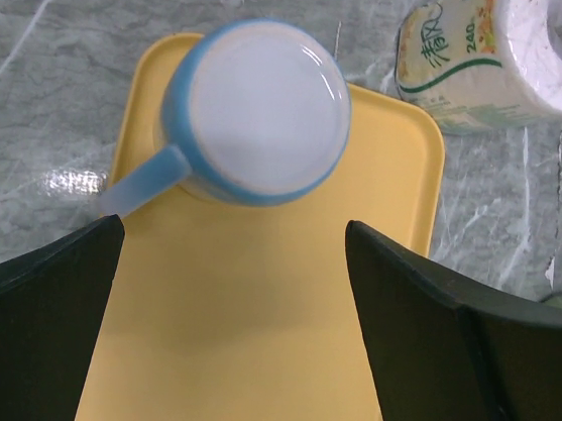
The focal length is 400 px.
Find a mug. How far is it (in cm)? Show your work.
Pixel: (252, 128)
Edges: (216, 30), (228, 202)
Apparent span = sqrt((228 - 216)**2 + (202 - 30)**2) = 172 px
Real span ~ 7.2 cm
Depth = focal length * real span / apparent span = 400 * 7.2 / 172 = 16.7 cm
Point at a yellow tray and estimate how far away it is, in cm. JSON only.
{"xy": [232, 324], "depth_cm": 25.0}
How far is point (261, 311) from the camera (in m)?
0.256
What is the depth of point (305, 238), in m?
0.265
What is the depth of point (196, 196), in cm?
23.5
